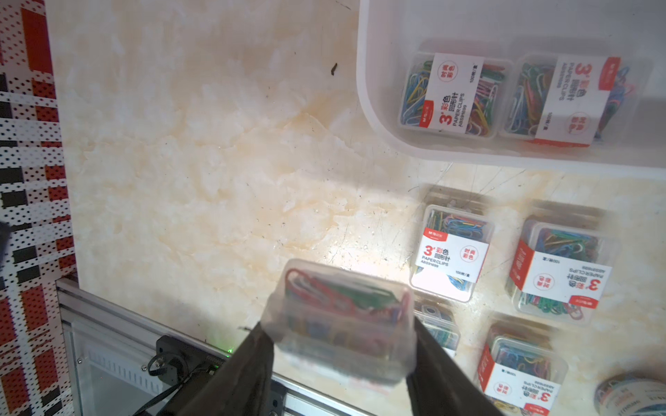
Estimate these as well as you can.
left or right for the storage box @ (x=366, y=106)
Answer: Right
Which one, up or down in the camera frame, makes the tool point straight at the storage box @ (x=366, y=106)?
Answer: Up
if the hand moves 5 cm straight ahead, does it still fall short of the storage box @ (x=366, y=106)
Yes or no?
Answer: Yes
